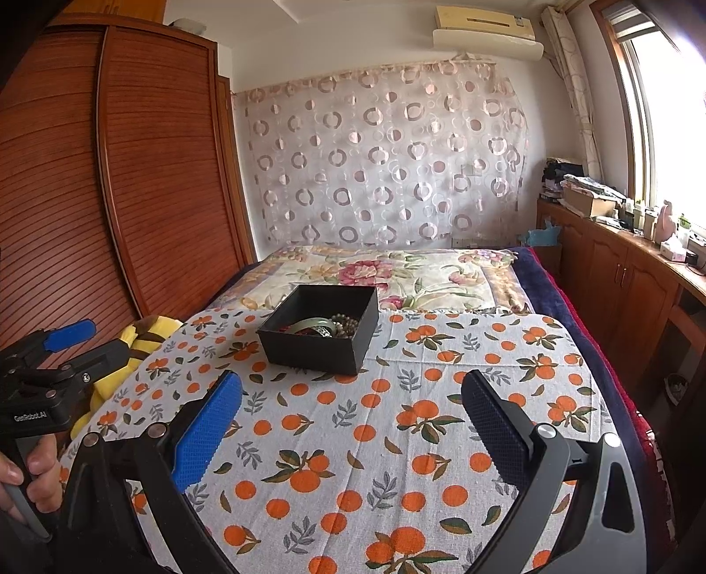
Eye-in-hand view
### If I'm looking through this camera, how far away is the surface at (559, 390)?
about 0.230 m

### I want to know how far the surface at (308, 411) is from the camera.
about 0.274 m

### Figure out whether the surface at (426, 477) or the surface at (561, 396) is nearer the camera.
the surface at (426, 477)

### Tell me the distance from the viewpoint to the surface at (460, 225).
about 1.990 m

